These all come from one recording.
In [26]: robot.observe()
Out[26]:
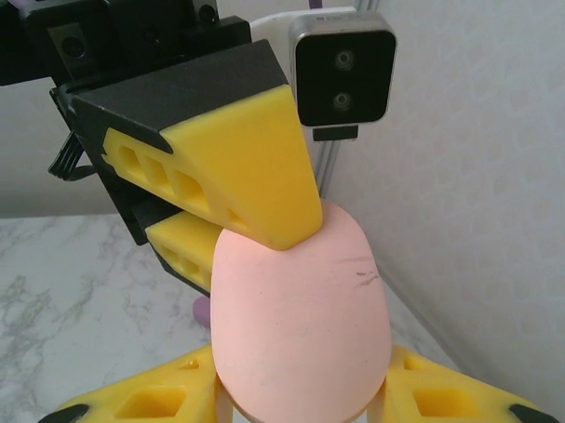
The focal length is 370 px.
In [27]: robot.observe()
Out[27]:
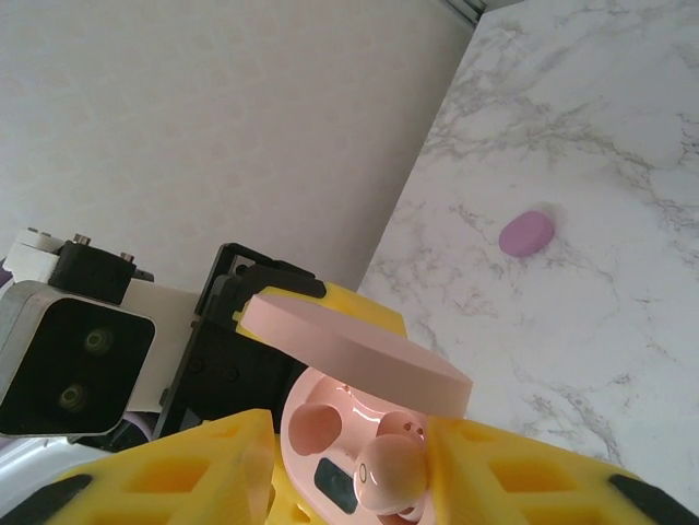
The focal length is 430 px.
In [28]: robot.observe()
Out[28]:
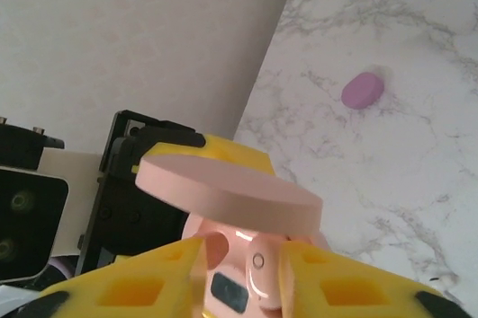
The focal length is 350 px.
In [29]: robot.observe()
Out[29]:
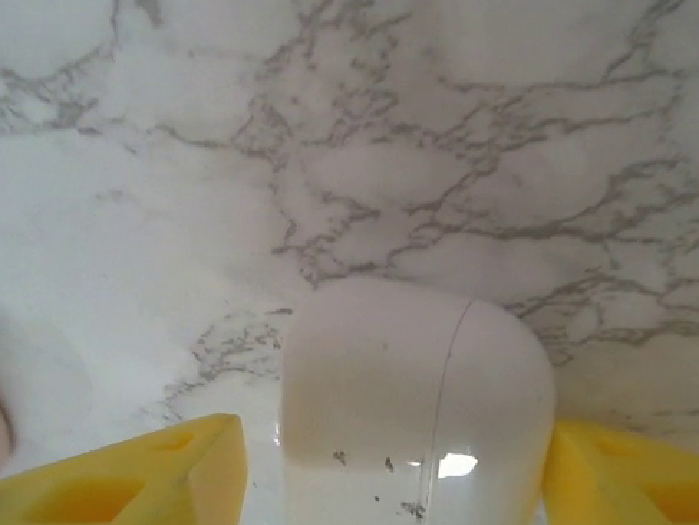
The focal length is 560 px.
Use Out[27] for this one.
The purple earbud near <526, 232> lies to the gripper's right.
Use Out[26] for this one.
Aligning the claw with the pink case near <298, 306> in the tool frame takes 0 centimetres to the left and 2 centimetres up.
